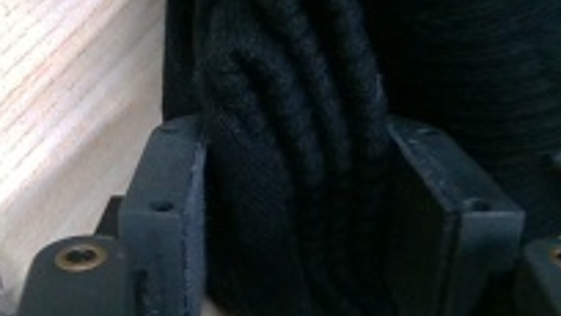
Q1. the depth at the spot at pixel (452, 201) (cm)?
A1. 7.4 centimeters

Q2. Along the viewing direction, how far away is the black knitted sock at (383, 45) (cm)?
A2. 8.9 centimeters

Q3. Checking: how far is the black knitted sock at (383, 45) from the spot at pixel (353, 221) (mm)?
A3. 27 millimeters

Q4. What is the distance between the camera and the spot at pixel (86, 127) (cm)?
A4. 10.9 centimeters

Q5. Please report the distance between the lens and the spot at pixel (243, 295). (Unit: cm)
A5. 9.6 centimeters

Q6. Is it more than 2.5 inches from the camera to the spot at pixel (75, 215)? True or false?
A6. true

